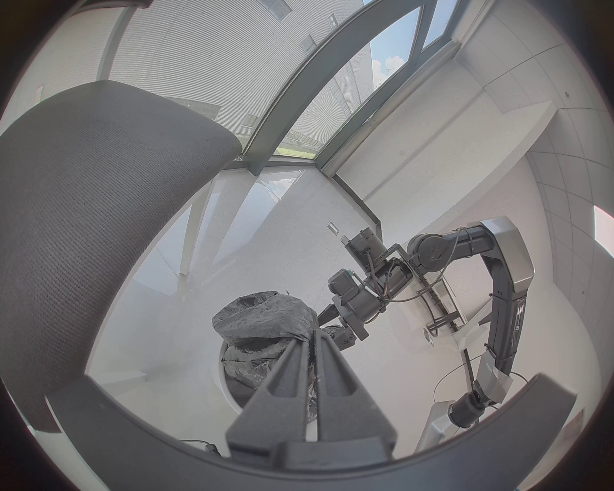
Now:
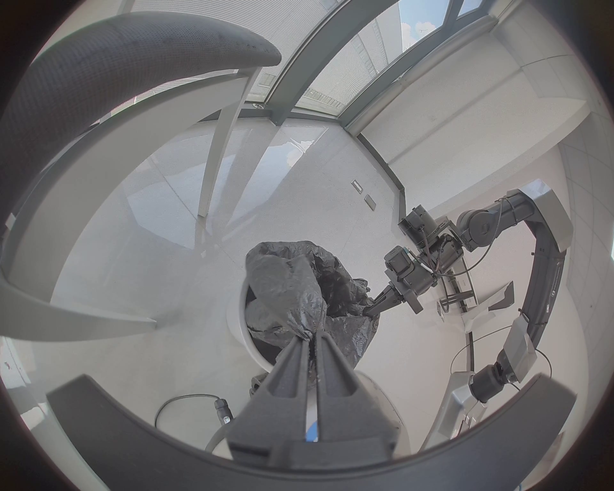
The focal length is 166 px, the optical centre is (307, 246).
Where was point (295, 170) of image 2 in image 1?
[272, 219]
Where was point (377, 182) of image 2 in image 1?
[353, 219]
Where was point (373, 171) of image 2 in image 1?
[349, 209]
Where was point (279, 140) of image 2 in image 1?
[256, 190]
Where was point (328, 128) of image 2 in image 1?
[304, 172]
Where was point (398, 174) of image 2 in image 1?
[373, 209]
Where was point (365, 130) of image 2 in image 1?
[339, 170]
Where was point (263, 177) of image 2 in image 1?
[240, 230]
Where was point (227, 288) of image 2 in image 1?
[209, 342]
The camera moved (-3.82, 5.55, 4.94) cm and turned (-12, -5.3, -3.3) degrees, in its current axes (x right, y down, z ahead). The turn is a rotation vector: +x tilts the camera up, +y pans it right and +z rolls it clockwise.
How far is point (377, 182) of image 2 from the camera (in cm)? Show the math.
In image 1: (353, 219)
Lens distortion: too large to triangulate
Estimated depth ≈ 161.6 cm
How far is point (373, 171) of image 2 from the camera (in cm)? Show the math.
In image 1: (349, 209)
Lens distortion: too large to triangulate
Estimated depth ≈ 172.2 cm
